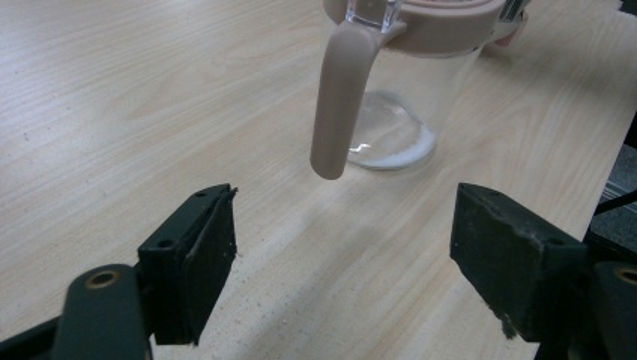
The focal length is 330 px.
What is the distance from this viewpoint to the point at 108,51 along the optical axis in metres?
0.242

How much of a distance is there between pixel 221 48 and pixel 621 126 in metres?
0.307

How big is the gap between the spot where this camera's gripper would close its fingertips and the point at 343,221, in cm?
5.6

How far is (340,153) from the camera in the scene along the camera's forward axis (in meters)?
0.141

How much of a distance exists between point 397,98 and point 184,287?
0.125 metres

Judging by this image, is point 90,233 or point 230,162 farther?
point 230,162

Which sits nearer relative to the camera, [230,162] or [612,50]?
[230,162]

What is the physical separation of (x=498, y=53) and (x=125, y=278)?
332mm

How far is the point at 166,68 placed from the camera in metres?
0.235

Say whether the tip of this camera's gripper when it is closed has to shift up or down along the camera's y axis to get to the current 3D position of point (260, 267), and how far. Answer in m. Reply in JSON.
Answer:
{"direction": "down", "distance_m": 0.033}

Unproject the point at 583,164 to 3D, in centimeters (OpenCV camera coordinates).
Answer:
(17.2, -1.0, 21.0)

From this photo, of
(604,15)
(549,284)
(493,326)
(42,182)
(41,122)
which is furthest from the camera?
(604,15)

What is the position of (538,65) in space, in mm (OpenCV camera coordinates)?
(194, -101, 285)

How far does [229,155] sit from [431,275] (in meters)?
0.126

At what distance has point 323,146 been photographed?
14.0 centimetres

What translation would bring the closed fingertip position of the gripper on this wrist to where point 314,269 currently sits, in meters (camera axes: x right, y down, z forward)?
(-0.011, 0.034, 0.037)

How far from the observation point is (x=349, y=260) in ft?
0.507

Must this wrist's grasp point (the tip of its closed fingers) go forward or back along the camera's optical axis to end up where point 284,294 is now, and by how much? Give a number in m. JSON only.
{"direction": "forward", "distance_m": 0.029}

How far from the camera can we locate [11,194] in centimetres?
16.0

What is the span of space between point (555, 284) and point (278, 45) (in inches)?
10.05

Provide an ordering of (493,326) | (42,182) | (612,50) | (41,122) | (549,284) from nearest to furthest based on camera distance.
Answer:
(549,284) → (493,326) → (42,182) → (41,122) → (612,50)

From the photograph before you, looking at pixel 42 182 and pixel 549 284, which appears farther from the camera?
pixel 42 182

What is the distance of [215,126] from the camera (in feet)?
0.663

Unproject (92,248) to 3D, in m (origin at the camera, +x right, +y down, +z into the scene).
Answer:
(-0.103, 0.031, 0.147)

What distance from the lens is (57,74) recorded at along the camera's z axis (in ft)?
0.723

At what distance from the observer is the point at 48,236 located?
0.488 feet

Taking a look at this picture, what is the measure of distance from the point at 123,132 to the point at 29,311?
102 mm
